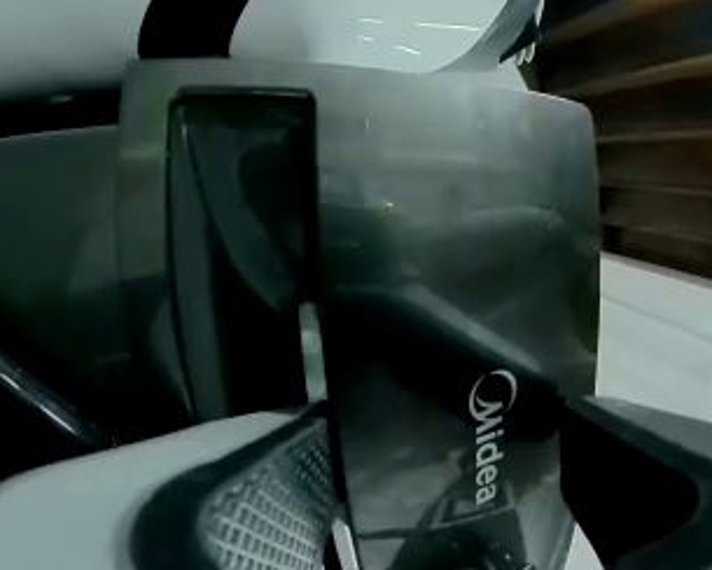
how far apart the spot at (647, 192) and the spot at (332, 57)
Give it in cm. ~177.0cm
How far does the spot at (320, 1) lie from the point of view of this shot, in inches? ~11.6in
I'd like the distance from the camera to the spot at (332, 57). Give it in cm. ~38.8cm
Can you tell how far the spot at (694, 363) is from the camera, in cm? ~137.1cm
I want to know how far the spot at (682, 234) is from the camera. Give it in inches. ~46.3in
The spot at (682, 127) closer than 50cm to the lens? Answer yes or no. no
